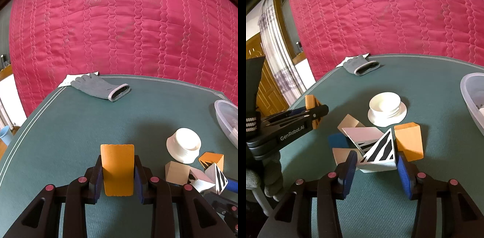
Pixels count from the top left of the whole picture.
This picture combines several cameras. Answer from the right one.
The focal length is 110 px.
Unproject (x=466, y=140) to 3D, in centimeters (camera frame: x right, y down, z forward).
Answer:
(13.5, 2.7, 10.3)

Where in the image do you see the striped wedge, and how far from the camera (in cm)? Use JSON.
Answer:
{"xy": [381, 152], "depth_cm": 10.8}

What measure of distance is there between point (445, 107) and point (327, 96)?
10.91 inches

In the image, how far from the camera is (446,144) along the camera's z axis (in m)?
0.11

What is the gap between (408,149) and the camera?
0.11m

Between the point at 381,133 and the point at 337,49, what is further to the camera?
the point at 337,49

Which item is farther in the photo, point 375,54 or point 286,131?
point 375,54

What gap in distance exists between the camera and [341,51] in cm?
53.4

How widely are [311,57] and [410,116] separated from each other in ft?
2.79

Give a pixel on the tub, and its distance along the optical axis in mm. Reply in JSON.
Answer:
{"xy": [467, 95], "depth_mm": 112}

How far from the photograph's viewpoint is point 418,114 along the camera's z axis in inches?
6.32

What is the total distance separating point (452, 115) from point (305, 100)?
15.76 inches

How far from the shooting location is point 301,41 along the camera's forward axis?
24.52 inches

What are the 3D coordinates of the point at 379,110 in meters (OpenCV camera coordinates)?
(0.021, -0.013, 0.163)

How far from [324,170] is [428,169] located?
13.7 cm

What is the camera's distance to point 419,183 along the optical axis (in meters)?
0.06

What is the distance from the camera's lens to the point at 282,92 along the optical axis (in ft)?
6.00

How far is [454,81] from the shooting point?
19.3 cm

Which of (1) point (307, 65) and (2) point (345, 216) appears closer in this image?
(2) point (345, 216)
